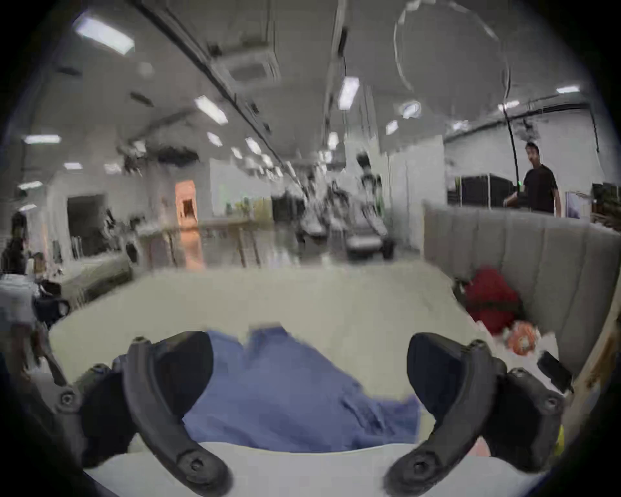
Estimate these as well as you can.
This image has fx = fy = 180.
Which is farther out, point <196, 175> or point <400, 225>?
Point <196, 175>
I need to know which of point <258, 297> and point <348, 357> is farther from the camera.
Point <258, 297>
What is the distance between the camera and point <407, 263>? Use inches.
41.1 inches
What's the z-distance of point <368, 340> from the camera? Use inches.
17.9 inches
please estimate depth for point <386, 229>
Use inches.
98.5 inches
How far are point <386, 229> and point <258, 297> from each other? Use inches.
88.1 inches
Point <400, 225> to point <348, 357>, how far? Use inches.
138.8 inches
